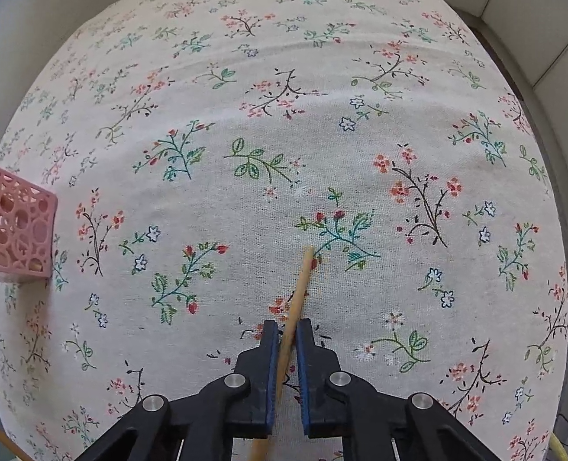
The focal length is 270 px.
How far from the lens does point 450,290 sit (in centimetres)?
12.0

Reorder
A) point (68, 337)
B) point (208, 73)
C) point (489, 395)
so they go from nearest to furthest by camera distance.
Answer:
point (489, 395)
point (68, 337)
point (208, 73)

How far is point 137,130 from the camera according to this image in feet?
0.544

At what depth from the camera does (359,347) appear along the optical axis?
11.9 cm

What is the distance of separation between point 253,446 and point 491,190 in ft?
0.686

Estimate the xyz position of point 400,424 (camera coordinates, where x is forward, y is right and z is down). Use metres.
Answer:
(0.056, 0.034, 0.055)

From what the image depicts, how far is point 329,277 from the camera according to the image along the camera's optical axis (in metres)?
0.128

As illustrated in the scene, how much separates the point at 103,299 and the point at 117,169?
0.088 m

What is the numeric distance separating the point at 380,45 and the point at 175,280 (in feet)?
0.750

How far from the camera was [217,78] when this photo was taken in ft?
0.564

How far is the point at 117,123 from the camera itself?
0.173m

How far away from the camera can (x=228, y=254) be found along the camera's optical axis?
0.135 metres

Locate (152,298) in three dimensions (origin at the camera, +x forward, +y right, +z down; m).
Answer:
(0.133, -0.074, 0.036)

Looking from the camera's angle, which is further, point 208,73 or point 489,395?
point 208,73

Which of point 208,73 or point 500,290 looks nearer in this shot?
point 500,290

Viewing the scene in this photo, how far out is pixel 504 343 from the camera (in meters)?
0.108

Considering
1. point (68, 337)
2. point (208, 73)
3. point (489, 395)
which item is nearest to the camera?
point (489, 395)

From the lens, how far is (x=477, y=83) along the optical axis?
0.153 m

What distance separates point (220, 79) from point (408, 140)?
0.137 meters

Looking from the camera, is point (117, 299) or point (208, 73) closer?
point (117, 299)

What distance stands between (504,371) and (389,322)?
0.093 meters

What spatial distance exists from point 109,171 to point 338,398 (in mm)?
192

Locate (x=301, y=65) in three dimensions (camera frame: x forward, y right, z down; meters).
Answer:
(0.167, 0.012, -0.122)
